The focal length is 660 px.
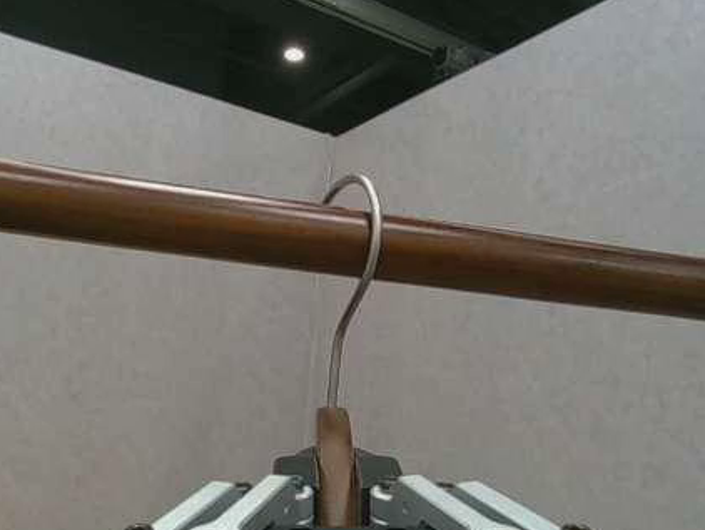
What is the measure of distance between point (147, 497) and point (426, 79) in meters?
3.685

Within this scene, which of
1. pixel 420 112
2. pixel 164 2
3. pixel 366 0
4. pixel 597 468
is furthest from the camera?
pixel 164 2

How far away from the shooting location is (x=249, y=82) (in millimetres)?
5649

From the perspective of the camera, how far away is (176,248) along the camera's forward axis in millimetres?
208

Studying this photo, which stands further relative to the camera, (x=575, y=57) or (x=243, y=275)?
(x=243, y=275)

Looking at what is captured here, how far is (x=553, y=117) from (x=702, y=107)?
0.341 metres

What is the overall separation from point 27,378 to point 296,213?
1.769 metres

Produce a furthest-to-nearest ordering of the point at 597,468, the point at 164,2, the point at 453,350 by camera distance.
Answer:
1. the point at 164,2
2. the point at 453,350
3. the point at 597,468

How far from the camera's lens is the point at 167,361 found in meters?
1.921

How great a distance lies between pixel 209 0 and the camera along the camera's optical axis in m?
4.709

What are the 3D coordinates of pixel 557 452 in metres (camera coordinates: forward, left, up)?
(1.308, -0.406, -0.374)

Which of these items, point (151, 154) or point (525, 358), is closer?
point (525, 358)

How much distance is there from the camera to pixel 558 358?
1357 mm

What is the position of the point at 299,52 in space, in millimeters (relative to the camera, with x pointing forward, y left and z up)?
(5057, 403, 1591)

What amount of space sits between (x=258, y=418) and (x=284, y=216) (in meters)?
1.928

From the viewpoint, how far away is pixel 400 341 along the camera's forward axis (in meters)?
1.814

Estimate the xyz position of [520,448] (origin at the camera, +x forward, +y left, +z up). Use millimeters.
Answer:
(1387, -355, -391)

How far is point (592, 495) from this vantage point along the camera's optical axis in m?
1.223

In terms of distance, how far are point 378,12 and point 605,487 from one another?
3385 millimetres

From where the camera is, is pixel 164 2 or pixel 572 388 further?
pixel 164 2

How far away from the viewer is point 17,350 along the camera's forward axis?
170.9cm

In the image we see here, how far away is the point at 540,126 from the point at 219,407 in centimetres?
120.9

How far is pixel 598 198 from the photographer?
1.357 m
